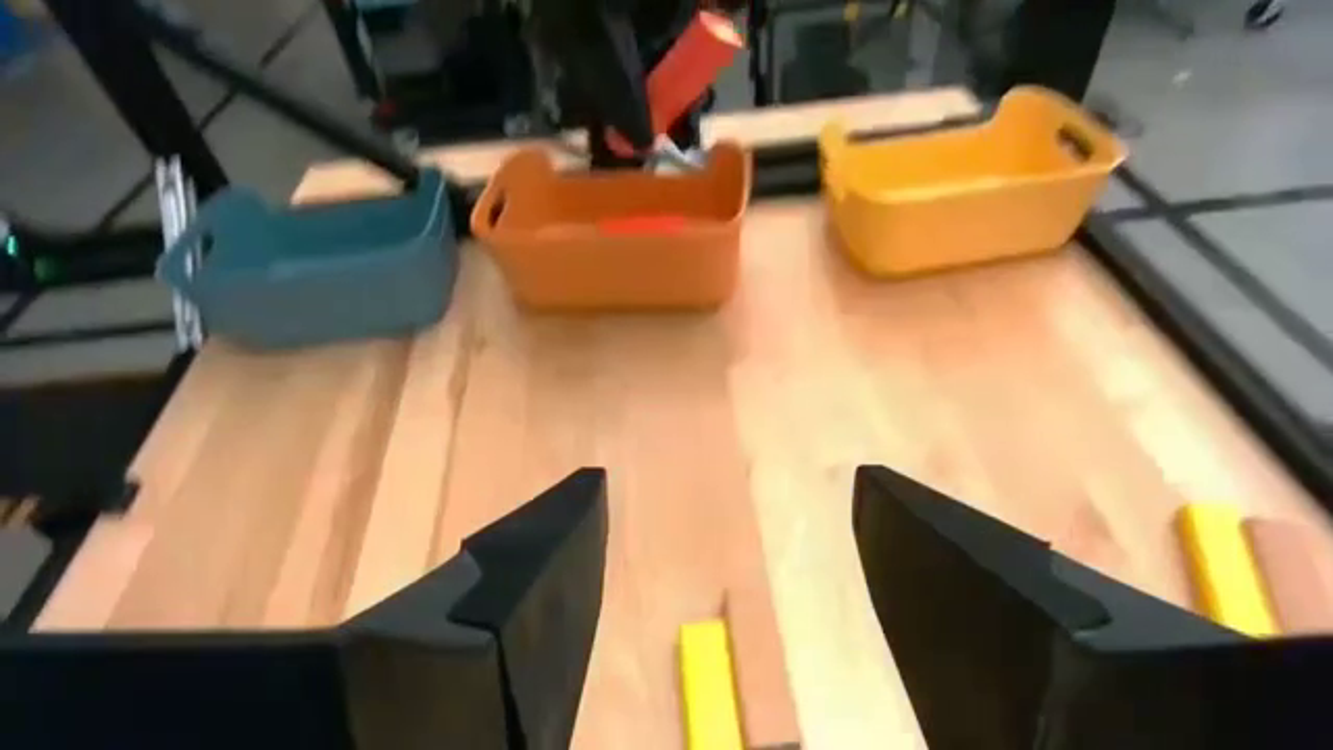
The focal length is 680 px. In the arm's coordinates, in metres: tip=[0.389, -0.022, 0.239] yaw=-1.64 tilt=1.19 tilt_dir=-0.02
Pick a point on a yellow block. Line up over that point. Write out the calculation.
Yellow block: at (1229, 590)
Going straight down, the gripper lands: below the picture
Gap right in the picture: about 0.233 m
Gap up in the picture: about 0.100 m
Picture right, in the arm's axes = (cos(yaw), sin(yaw)) = (cos(-1.64), sin(-1.64)) = (-0.069, -0.998)
Picture up, in the arm's axes = (-sin(yaw), cos(yaw)) = (0.998, -0.069)
Move = gap right * picture right + gap up * picture up = 0.233 * (-0.069, -0.998) + 0.100 * (0.998, -0.069) = (0.084, -0.239) m
Target = tip + move = (0.389, -0.022) + (0.084, -0.239) = (0.473, -0.261) m
Distance to move = sqrt(0.084^2 + (-0.239)^2) = 0.253 m
Lined up before moving (within 0.02 m)? 0.253 >= 0.02, so no
